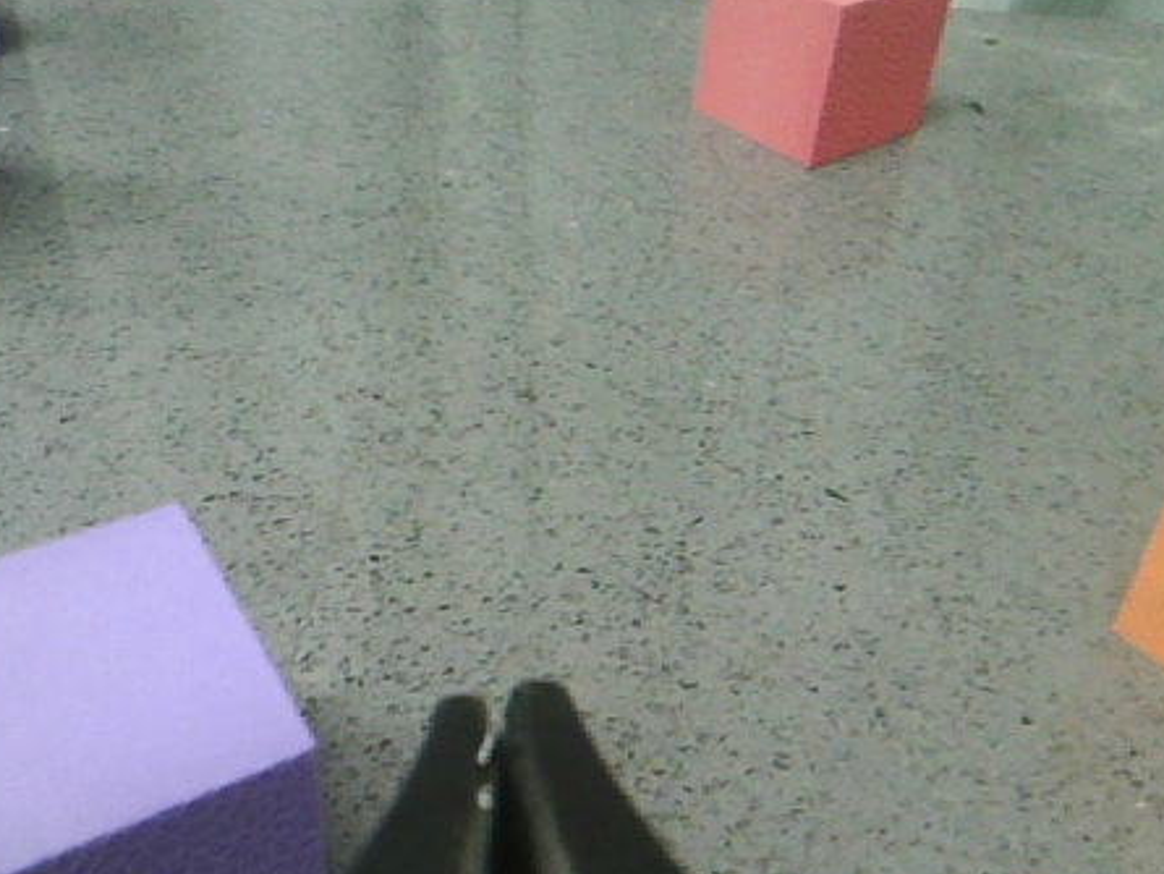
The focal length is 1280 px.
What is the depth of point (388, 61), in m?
0.524
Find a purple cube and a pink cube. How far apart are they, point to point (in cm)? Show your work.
Purple cube: pixel (69, 747), depth ≈ 18.2 cm
Pink cube: pixel (825, 22), depth ≈ 43.7 cm
Gap across the image ≈ 25.0 cm
Depth gap = 43.7 - 18.2 = 25.5 cm
Straight-line distance = √(gap across the image² + depth gap²) = √(25.0² + 25.5²) = 35.7 cm
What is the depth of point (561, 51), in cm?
54.1
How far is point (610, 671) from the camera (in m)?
0.276
